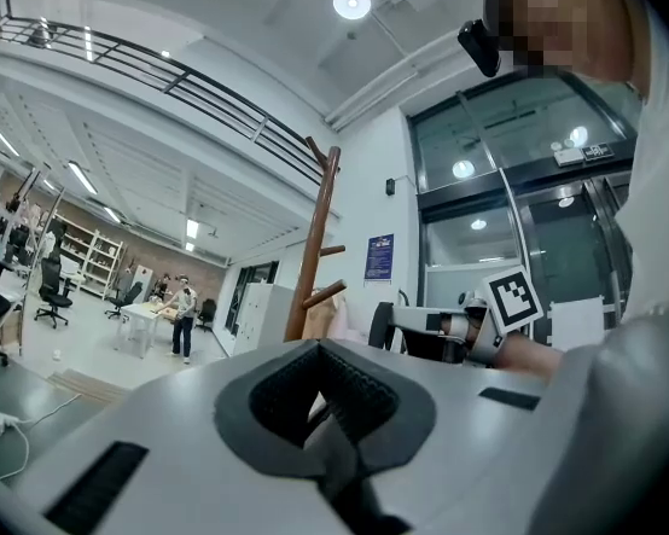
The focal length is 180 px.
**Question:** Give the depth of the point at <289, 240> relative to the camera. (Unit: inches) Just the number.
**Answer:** 128.7

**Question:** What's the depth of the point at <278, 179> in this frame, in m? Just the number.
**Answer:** 1.907

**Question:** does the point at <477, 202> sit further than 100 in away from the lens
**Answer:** Nope.

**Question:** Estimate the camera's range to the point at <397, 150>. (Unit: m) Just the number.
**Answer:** 2.040

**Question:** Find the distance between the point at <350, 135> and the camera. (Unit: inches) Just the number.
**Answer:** 116.5

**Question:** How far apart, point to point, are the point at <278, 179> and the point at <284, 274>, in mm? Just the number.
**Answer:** 1717

